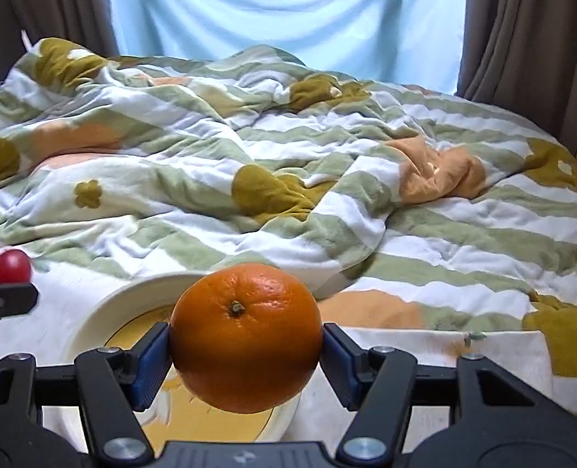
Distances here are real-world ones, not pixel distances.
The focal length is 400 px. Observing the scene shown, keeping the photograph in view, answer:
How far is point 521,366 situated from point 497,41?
1.06 metres

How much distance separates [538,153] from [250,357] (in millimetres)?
1016

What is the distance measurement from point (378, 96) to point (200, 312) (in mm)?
1016

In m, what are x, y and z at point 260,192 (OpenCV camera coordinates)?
(-0.050, -0.074, 0.721)

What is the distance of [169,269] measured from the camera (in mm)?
620

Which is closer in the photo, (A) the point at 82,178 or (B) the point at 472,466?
(B) the point at 472,466

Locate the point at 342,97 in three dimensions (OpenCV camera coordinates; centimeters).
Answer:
(14.8, -36.0, 104.0)

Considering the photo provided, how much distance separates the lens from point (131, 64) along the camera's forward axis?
1.20 meters

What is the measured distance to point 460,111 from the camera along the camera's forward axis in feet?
3.38

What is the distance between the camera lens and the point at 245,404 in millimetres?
120

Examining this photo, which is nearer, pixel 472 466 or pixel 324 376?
pixel 472 466

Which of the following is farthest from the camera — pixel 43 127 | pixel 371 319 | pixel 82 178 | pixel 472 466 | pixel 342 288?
pixel 43 127

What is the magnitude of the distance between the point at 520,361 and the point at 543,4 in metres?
1.11

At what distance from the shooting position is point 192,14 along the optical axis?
4.407 ft

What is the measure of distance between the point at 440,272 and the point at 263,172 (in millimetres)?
360

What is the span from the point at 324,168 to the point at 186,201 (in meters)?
0.28

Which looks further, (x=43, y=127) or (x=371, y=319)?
(x=43, y=127)

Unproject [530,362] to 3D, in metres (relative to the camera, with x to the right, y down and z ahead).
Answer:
(0.224, 0.115, 0.313)

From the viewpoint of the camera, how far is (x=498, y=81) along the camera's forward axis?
1108mm

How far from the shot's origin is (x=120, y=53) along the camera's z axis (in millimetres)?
1400

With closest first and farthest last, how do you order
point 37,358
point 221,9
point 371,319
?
point 37,358, point 371,319, point 221,9

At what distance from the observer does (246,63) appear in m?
1.15

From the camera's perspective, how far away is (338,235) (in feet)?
2.04
